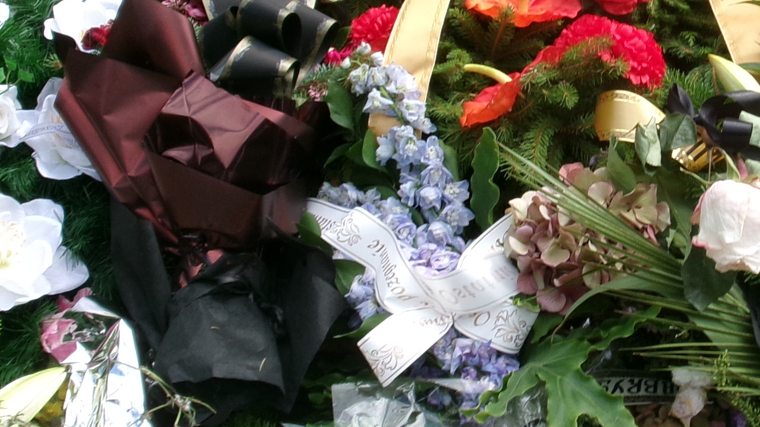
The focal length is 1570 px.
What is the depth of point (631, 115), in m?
1.985
